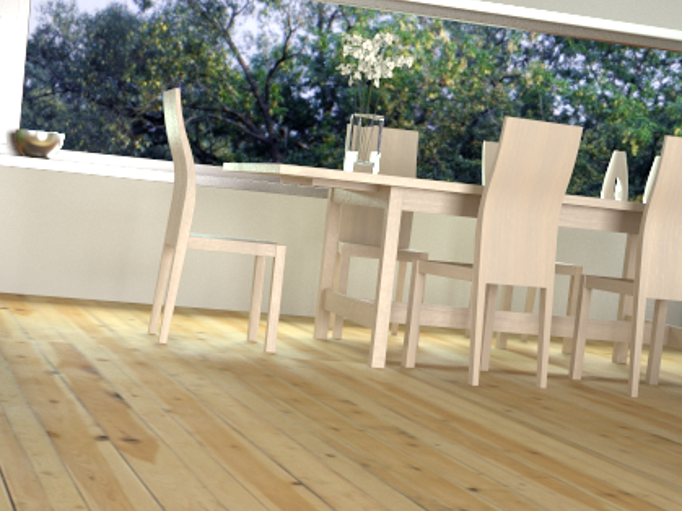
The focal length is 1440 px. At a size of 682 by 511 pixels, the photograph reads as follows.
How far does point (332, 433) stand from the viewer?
401 centimetres

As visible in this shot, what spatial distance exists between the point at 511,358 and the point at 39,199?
251cm

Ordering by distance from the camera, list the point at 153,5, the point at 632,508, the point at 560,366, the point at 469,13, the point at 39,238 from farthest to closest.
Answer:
the point at 469,13 → the point at 153,5 → the point at 39,238 → the point at 560,366 → the point at 632,508

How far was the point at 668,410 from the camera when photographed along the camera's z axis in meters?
5.33

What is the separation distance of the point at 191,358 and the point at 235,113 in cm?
288

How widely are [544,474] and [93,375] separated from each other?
64.0 inches

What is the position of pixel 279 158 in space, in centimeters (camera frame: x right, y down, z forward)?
(-35, -54, 808)

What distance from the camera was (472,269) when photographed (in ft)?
18.1

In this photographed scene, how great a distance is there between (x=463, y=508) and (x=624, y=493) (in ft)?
1.90

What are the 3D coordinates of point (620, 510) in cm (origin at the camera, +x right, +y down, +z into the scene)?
(65, 59, 337)

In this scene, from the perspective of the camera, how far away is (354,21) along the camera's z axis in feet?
26.8

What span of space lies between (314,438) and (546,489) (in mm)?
683

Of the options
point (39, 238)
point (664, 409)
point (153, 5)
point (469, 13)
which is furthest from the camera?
point (469, 13)

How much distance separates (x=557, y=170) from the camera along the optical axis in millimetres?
5567

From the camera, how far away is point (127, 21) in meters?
7.77

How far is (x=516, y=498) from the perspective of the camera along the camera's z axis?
3.37 m

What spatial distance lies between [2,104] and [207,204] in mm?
1196

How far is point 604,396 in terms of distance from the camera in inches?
219

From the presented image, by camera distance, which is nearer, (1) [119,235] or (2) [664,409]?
(2) [664,409]

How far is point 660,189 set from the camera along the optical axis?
5620 millimetres

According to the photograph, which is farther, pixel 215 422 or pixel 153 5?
pixel 153 5

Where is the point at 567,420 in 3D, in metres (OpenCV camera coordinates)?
(0.75, 0.55, 4.78)

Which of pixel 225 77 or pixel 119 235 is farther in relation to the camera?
pixel 225 77
